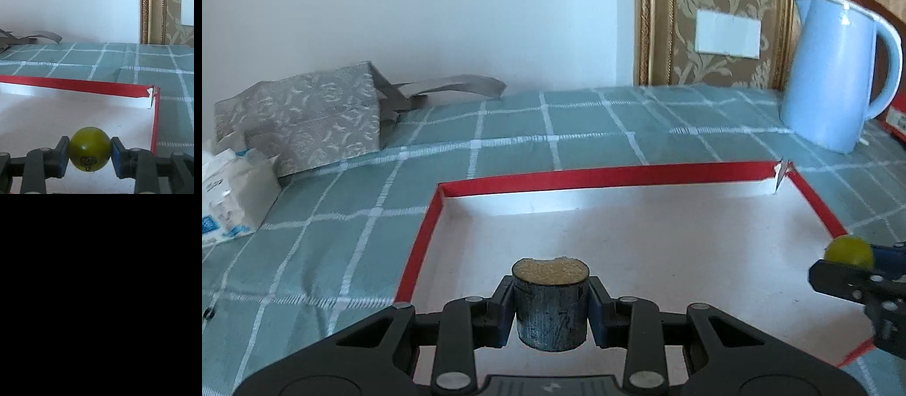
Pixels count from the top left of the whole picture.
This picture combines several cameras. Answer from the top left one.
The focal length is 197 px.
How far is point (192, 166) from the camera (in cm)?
7.5
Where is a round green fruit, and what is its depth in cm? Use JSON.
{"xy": [90, 152], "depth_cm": 12.0}
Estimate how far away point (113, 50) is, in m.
0.507
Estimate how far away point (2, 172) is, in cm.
7.1
